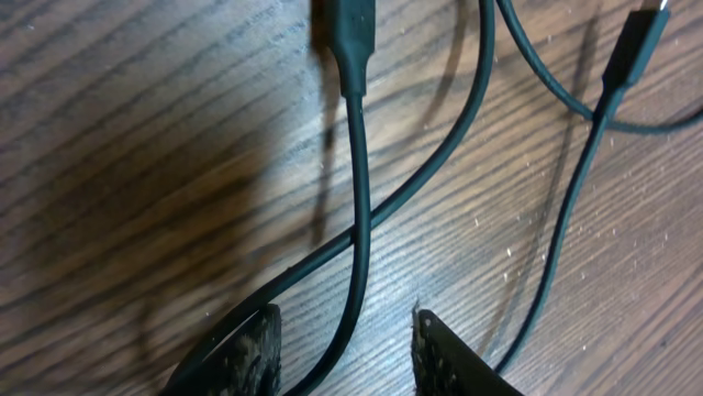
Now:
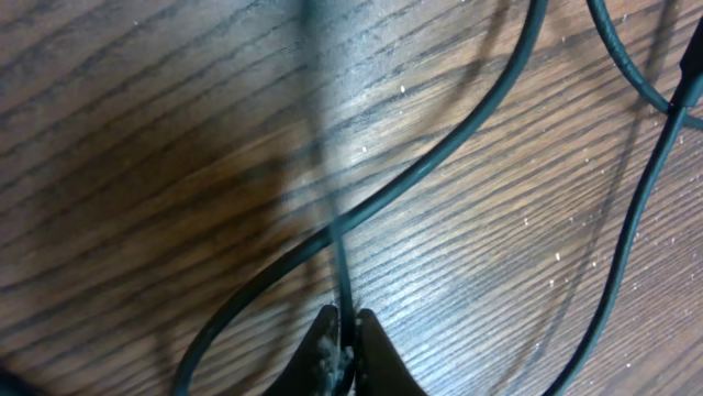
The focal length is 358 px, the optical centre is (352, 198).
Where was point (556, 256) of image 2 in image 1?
[507, 252]
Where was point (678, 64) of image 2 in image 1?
[600, 77]
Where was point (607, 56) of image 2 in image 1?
[536, 75]
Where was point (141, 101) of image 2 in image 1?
[117, 135]
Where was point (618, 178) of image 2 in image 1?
[557, 180]
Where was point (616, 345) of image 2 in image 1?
[571, 330]
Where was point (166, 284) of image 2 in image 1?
[148, 296]
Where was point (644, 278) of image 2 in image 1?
[591, 268]
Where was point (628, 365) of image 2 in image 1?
[584, 348]
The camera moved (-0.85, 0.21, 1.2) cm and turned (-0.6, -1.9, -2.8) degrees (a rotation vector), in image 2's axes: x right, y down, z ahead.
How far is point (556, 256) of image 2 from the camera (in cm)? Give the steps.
Match in image 1: (507, 252)
Lens distortion: small
Without the rotation = (507, 252) rotated by (0.6, 1.9, 2.8) degrees = (518, 257)
Disparity in x = 518 - 556 = -38 px
Pixels from centre = 518 - 352 = 166 px
Depth = (focal length × move right - pixels from centre × move ahead) / disparity = (358 × (-0.85) - 166 × 1.2) / (-38) = (-304.3 - 199.2) / (-38) = -503.5 / (-38) = 13.2 cm
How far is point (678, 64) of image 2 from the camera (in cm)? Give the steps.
Match in image 1: (600, 77)
Lens distortion: small
Without the rotation = (600, 77) rotated by (0.6, 1.9, 2.8) degrees = (625, 83)
Disparity in x = 625 - 678 = -53 px
Pixels from centre = 625 - 352 = 273 px
Depth = (focal length × move right - pixels from centre × move ahead) / disparity = (358 × (-0.85) - 273 × 1.2) / (-53) = (-304.3 - 327.6) / (-53) = -631.9 / (-53) = 11.9 cm
